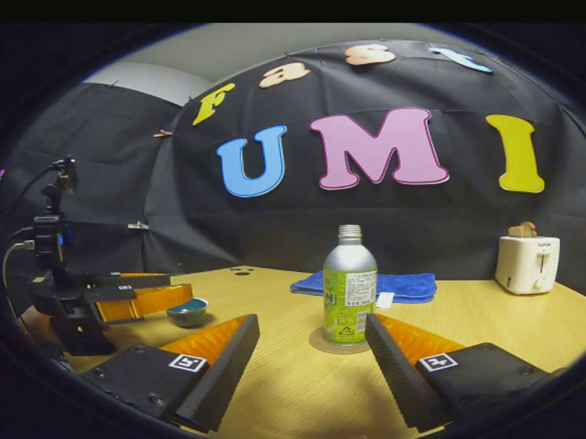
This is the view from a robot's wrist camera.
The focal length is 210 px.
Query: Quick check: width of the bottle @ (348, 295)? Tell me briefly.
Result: About 0.063 m across.
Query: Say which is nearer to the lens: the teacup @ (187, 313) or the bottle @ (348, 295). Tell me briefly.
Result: Closer: the bottle
